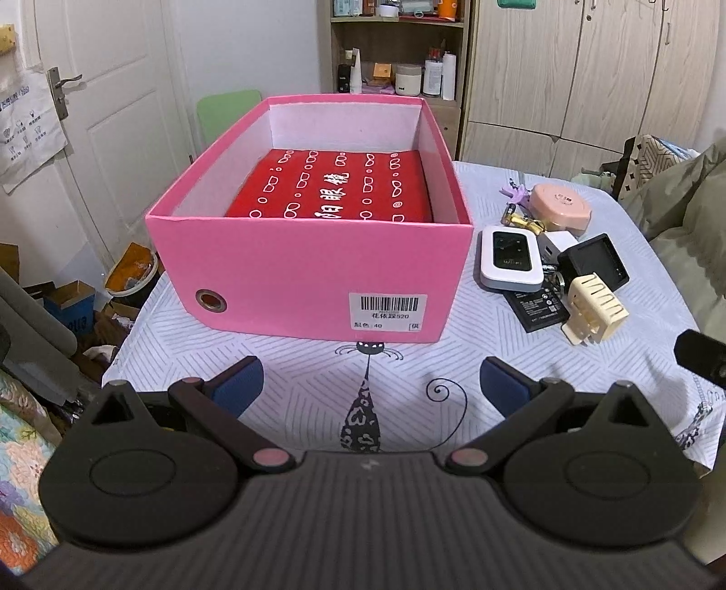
1. How far off is the spot at 647,192 from whoever took this picture? In inches, please. Tell me briefly.
Roughly 21.2 inches from the viewpoint.
2. How far off is the black tray-like case @ 595,263 from whoever took this picture? In inches, please. Tell me briefly.
Roughly 11.7 inches from the viewpoint.
3. How far off is the open pink box @ 313,272 from whoever took this picture? In inches, please. Tell me briefly.
Roughly 8.1 inches from the viewpoint.
4. How far off is the flat black battery @ 538,309 from whoever took this picture? In inches, please. Tell me briefly.
Roughly 10.9 inches from the viewpoint.
5. How far off is the red patterned package @ 331,189 from whoever took this picture? In inches, please. Tell me briefly.
Roughly 14.1 inches from the viewpoint.
6. How far off is the white pocket router @ 511,266 from whoever took this picture? In inches, please. Tell me briefly.
Roughly 11.7 inches from the viewpoint.
7. Checking: how far is the round pink case @ 561,204 from my camera right now? In inches, please. Tell me briefly.
Around 14.1 inches.
